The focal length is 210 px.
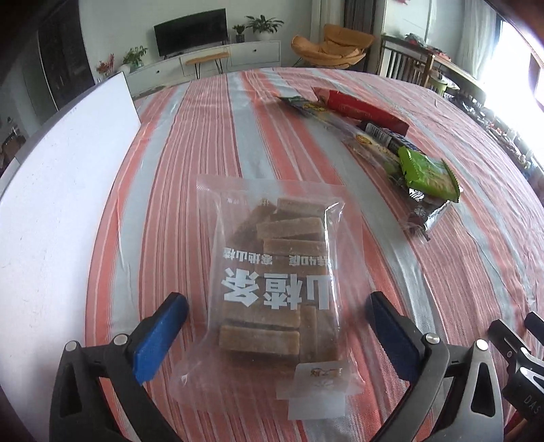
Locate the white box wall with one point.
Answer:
(51, 190)

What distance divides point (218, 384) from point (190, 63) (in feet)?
8.767

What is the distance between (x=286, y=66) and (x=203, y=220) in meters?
2.799

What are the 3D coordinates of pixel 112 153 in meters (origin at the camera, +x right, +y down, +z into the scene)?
(-0.182, -0.089, 0.169)

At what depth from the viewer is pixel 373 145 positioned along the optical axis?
6.88 inches

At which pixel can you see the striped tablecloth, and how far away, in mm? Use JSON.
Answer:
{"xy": [210, 112], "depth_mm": 243}

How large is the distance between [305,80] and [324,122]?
0.684 ft

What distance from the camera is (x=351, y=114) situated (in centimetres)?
21.4

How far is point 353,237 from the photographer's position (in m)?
0.135

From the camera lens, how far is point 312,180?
0.164 m

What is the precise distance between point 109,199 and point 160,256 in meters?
0.108

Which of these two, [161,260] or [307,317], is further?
[161,260]

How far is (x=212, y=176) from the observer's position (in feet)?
0.554

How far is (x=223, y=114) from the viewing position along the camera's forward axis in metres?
0.236

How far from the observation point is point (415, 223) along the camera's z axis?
126mm

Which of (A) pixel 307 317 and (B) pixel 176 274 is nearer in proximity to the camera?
(A) pixel 307 317

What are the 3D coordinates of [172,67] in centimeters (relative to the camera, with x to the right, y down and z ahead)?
(-121.1, -196.6, 165.8)

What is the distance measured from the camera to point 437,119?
0.276m

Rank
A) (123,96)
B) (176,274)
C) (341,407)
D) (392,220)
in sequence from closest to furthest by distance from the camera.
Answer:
(341,407)
(176,274)
(392,220)
(123,96)
